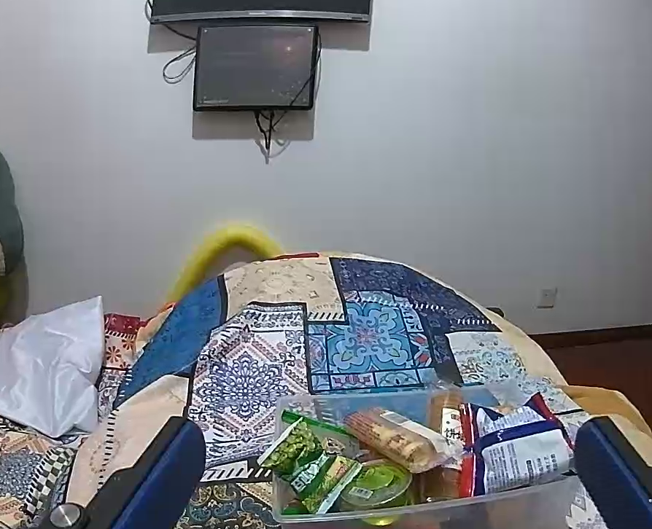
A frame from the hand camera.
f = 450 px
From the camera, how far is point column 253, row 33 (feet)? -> 4.2ft
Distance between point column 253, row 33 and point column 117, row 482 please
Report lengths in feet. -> 4.8ft
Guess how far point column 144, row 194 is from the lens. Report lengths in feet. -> 4.9ft
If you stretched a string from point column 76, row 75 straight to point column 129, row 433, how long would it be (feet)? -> 4.5ft
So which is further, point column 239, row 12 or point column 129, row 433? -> point column 239, row 12
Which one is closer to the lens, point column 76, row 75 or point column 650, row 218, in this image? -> point column 76, row 75
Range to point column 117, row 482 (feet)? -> 0.3ft
